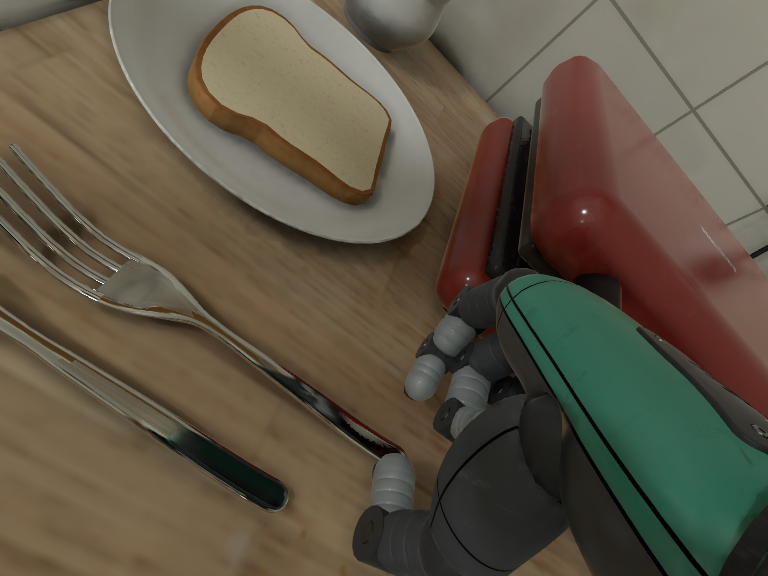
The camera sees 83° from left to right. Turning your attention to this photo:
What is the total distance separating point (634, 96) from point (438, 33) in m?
0.213

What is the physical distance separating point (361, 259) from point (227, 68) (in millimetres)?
120

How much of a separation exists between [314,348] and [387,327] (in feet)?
0.164

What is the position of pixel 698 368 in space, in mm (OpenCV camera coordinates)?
(69, 18, 95)

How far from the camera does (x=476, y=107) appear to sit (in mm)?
462

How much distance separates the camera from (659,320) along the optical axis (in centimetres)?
21.1

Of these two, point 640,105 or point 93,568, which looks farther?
point 640,105

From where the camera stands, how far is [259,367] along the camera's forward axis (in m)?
0.172

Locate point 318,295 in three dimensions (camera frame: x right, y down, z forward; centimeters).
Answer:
(-3.3, 0.4, 21.8)

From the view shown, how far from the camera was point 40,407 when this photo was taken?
13.2cm

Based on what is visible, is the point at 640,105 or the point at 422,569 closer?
the point at 422,569

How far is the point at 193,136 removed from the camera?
197 millimetres

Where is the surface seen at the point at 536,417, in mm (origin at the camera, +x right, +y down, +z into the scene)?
(32, 28, 92)

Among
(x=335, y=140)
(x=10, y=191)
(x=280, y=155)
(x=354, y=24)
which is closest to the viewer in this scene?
(x=10, y=191)

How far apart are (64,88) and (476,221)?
215mm

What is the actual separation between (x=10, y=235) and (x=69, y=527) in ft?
0.303

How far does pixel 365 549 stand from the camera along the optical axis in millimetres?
136

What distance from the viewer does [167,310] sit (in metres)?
0.158

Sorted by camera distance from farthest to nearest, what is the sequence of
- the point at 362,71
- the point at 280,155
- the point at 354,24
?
the point at 354,24
the point at 362,71
the point at 280,155

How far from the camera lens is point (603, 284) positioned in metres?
0.197

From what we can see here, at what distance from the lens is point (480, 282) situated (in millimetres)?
236

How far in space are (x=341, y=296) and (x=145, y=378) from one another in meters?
0.101

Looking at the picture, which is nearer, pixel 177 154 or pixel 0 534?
pixel 0 534
